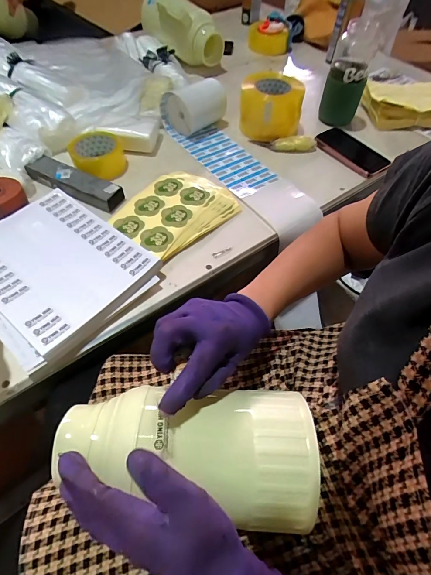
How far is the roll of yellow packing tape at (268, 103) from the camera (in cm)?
73.3
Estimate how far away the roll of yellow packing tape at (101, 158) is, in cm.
66.1
